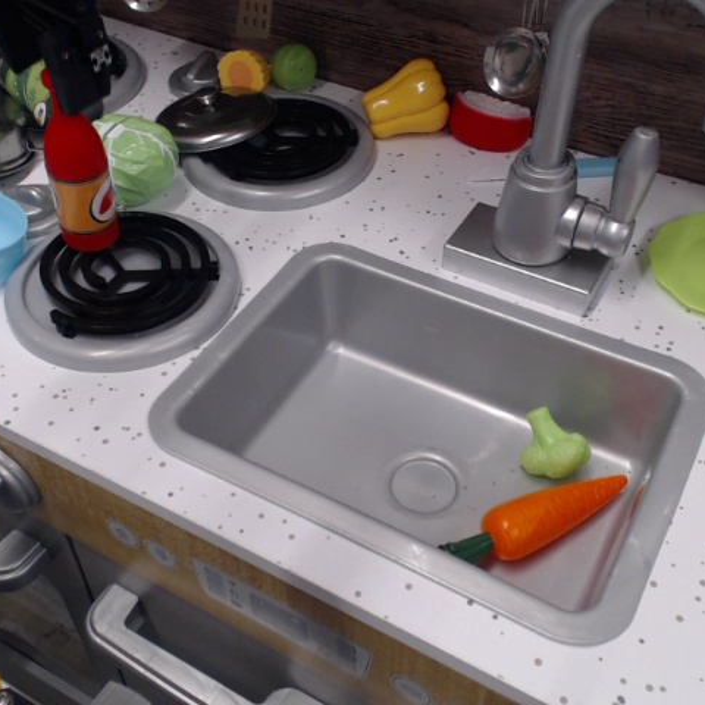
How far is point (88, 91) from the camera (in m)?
0.453
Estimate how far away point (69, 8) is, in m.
0.403
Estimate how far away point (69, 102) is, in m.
0.442
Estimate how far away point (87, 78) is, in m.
0.447
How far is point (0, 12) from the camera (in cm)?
44.7
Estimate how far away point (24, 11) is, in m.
0.432
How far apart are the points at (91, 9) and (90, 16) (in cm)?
0.5
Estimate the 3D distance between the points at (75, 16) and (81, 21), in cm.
0.4
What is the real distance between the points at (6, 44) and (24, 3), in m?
0.037
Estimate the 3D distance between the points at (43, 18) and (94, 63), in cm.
3.8
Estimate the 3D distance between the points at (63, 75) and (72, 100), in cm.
1.8
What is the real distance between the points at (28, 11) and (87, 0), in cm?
4.2
